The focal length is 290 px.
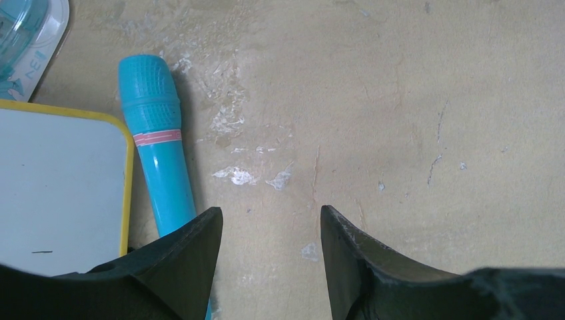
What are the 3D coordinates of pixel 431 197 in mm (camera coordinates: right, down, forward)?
(125, 30, 246)

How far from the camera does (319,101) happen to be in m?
0.250

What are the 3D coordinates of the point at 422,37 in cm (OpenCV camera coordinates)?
(11.6, -10.6, 24.1)

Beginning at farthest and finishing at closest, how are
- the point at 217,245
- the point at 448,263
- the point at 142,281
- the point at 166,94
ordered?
the point at 448,263
the point at 166,94
the point at 217,245
the point at 142,281

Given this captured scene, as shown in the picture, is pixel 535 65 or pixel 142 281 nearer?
pixel 142 281

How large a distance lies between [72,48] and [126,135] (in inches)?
4.42

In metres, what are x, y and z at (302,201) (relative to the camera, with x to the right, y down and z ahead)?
(0.014, 0.034, 0.255)

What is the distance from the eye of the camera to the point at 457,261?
0.247 meters

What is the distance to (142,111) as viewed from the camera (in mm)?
219

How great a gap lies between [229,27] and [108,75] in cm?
12.1

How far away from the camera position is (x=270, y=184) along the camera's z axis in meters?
0.256

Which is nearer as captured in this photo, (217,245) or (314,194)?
(217,245)

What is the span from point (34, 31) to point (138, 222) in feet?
0.654

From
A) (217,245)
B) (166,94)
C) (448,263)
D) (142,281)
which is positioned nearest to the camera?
(142,281)

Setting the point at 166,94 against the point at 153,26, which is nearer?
the point at 166,94

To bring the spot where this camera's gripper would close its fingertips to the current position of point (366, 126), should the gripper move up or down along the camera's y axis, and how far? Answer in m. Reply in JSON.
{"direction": "up", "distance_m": 0.056}

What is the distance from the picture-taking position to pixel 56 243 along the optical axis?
20.6cm

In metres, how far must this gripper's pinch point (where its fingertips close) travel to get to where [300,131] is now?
0.118

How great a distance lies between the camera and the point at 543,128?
237 millimetres

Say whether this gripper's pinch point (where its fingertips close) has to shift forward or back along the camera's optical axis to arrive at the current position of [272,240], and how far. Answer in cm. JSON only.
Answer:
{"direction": "forward", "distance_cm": 11.0}

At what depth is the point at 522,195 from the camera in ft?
0.790

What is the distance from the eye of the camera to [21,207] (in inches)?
7.45

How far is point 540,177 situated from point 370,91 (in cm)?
16.0

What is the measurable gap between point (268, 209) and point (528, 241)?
0.737 feet

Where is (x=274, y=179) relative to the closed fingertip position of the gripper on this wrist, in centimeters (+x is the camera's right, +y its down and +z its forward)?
(-0.3, -1.1, 10.7)

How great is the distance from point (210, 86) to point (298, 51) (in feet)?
0.273

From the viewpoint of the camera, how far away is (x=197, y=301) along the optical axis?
0.103 metres
